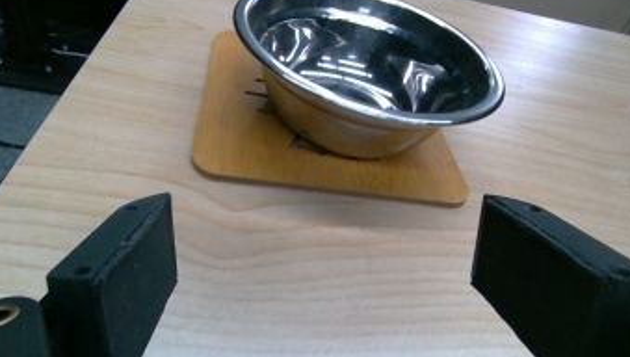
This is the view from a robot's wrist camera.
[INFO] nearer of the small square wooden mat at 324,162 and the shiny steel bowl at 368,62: small square wooden mat
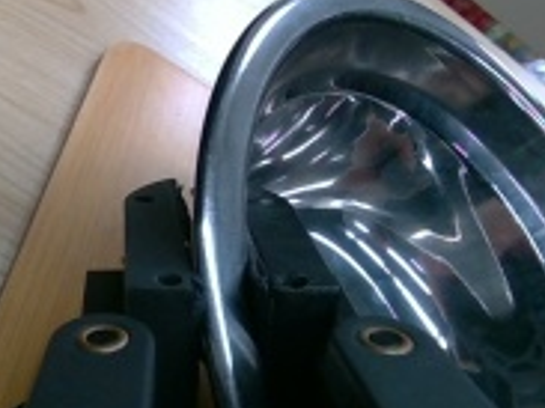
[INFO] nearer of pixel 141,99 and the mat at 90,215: mat at 90,215
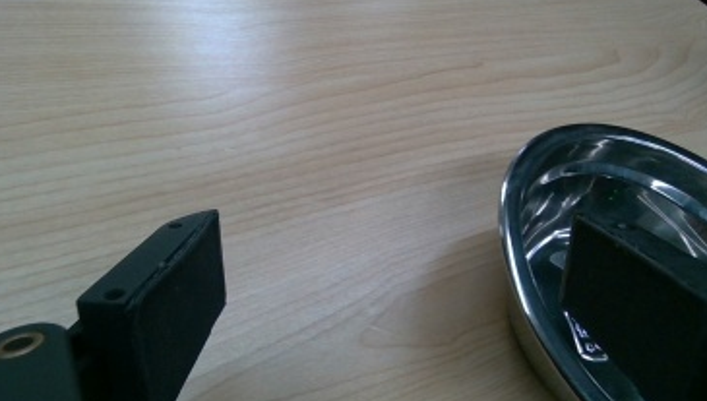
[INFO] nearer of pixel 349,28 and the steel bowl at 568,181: steel bowl at 568,181
